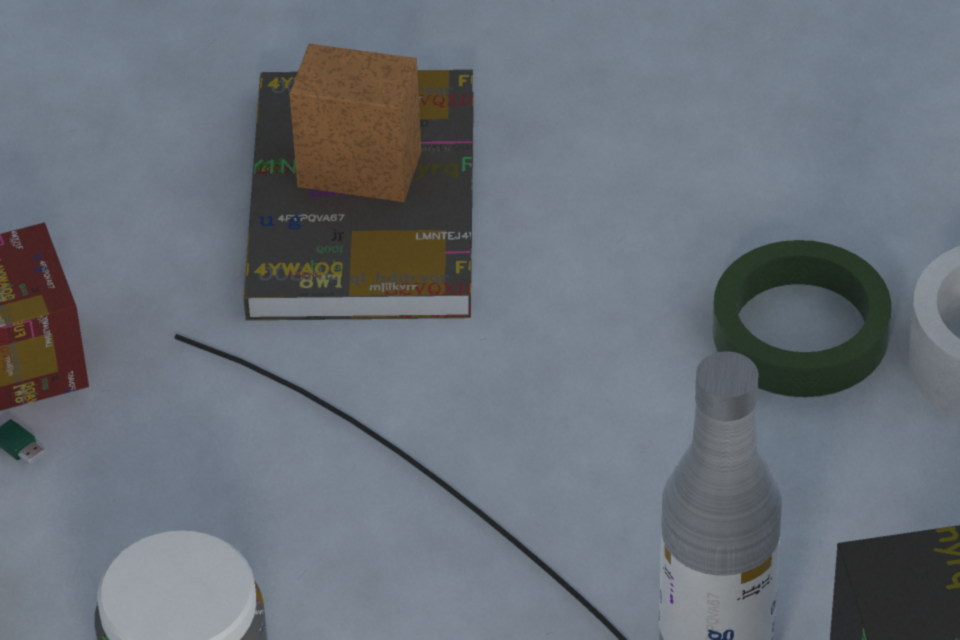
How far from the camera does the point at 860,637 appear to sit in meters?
1.634

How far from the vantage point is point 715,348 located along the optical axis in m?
2.020

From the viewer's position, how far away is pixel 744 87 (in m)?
2.169

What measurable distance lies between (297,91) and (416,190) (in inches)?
4.00

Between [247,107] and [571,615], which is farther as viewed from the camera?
[247,107]

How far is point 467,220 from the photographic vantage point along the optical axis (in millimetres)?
2067

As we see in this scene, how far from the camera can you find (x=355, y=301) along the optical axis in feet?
6.673

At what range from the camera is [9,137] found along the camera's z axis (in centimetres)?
215.4

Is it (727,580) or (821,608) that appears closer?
(727,580)

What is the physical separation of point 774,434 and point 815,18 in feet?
1.148

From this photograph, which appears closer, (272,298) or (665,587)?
(665,587)

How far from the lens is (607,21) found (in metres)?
2.213

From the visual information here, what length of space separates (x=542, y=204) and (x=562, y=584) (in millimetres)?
293

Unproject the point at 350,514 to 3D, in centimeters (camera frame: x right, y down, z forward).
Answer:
(-7.1, 10.7, 194.1)

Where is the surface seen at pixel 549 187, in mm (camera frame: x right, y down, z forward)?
(42, -79, 2113)

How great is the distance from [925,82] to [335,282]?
40.1cm

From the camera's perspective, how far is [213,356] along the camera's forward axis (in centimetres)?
202.5
